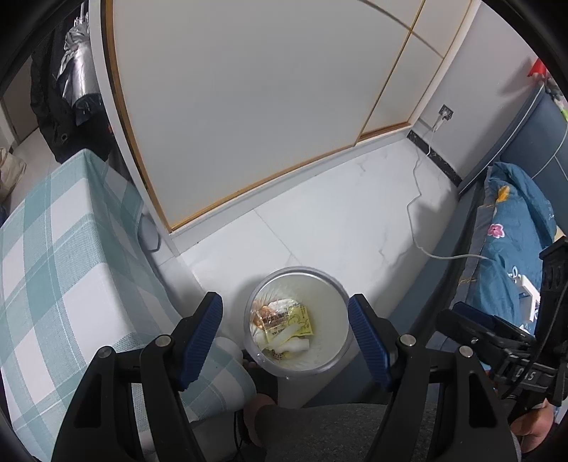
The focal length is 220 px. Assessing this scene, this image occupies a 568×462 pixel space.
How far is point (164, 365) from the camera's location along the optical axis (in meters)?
0.061

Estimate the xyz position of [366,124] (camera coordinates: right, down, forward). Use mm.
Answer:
(326, -460, 710)

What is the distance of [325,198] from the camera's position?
795mm

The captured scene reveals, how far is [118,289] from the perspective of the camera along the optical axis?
15.5 cm

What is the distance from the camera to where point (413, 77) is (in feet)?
2.039

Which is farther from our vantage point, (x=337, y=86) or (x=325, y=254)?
(x=325, y=254)

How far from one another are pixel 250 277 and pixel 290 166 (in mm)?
357

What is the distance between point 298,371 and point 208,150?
435 millimetres

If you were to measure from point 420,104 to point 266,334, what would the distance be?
1.468m

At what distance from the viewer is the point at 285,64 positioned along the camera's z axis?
12.08 inches

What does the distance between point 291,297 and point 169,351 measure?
49.6cm

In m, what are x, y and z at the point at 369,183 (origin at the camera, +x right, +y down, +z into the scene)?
(0.380, -0.264, 0.885)

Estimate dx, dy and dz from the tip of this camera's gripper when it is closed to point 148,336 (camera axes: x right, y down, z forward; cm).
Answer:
(-12.1, 4.9, 2.7)

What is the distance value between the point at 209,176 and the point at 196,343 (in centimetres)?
43.6

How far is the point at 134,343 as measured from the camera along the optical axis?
135 mm

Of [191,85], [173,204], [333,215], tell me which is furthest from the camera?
[333,215]

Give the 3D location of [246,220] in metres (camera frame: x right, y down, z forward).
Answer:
(-0.116, -0.075, 0.697)

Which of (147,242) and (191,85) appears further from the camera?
(147,242)

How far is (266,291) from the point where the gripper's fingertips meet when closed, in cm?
28.3

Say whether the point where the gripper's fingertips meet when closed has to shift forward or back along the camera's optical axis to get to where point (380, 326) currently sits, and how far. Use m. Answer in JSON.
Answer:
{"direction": "back", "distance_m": 0.045}

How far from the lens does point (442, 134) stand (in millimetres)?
990

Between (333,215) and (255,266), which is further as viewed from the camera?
(333,215)

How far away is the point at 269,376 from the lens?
481 millimetres

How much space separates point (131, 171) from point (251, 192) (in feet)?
1.194

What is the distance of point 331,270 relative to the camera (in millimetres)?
667

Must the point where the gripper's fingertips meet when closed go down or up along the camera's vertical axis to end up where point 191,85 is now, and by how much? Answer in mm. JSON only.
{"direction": "up", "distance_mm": 268}

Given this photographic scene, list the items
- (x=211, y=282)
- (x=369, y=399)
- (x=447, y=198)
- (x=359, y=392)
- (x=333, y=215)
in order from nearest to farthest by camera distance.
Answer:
1. (x=369, y=399)
2. (x=359, y=392)
3. (x=211, y=282)
4. (x=333, y=215)
5. (x=447, y=198)
